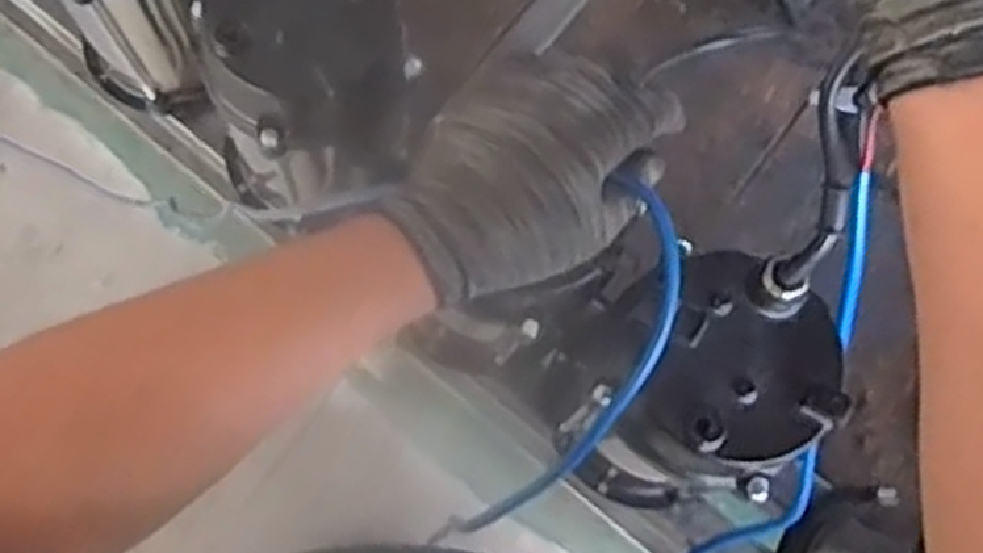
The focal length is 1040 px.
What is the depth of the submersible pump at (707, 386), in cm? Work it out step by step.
Edge pixels: (542, 398), (851, 399)
Physical size ~ 18.7 cm
Size in pixels = sqrt((851 - 542)**2 + (399 - 398)**2) = 309 px
Depth = focal length * physical size / size in pixels = 1040 * 18.7 / 309 = 62.9 cm
